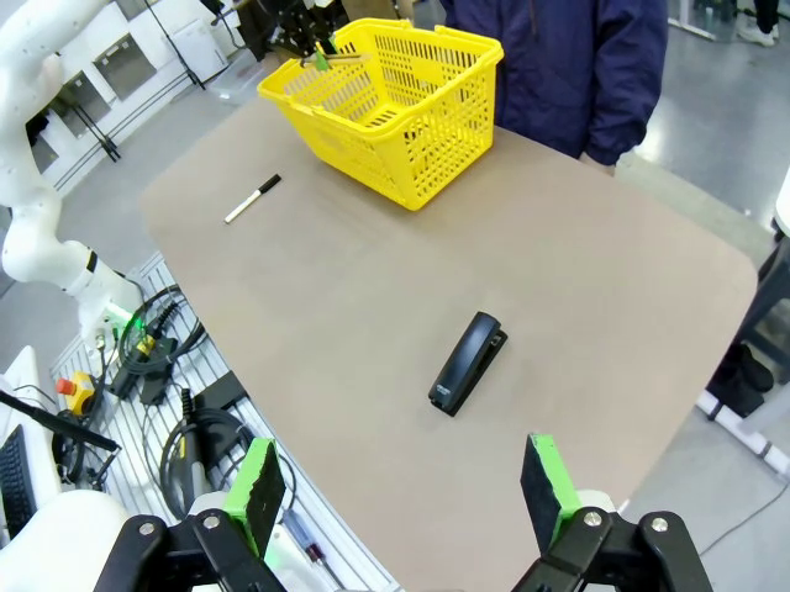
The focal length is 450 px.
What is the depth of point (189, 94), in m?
3.726
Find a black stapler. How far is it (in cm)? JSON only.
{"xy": [484, 338], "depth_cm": 48.3}
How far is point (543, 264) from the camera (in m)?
0.568
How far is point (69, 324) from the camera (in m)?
2.394
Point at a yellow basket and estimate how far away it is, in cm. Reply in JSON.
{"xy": [401, 120], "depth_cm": 50.2}
